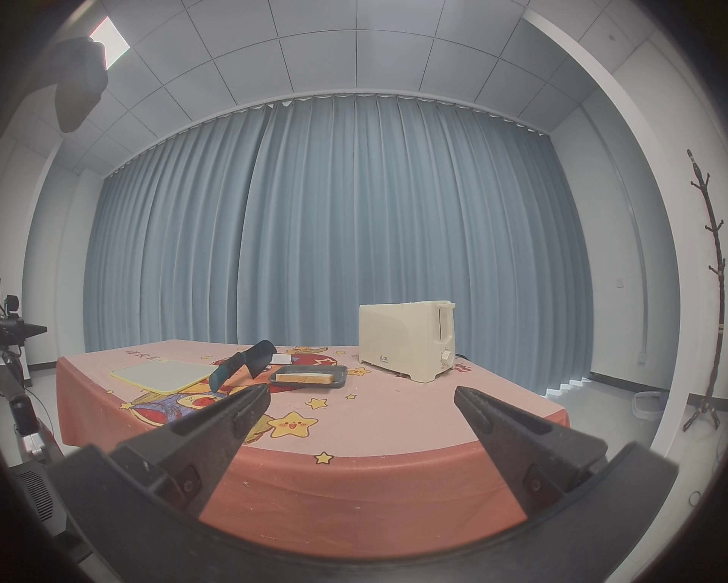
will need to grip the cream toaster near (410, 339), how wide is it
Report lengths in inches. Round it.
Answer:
6 in
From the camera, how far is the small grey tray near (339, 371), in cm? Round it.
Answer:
43 cm
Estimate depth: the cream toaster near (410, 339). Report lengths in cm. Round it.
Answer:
39 cm
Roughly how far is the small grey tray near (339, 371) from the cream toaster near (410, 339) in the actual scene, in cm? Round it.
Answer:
18 cm
